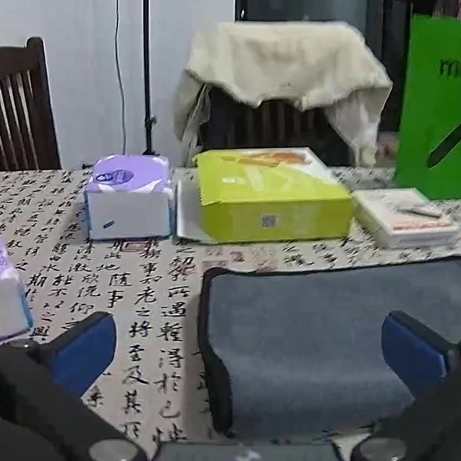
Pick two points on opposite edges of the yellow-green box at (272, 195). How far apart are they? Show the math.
True span ≈ 17.2 cm
Opposite edges: (199, 197), (350, 193)
Span in the image = √((350 - 199)² + (197 - 193)²) = 151 px
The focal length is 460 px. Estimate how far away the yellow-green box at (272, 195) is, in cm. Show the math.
Depth = focal length · true span / span in the image = 460 · 17.2 / 151 = 52.4 cm
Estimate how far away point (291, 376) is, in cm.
27.1
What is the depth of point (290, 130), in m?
1.476
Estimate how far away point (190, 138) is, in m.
1.429
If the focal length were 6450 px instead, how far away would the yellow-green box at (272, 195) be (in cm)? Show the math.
Depth = focal length · true span / span in the image = 6450 · 17.2 / 151 = 734.7 cm
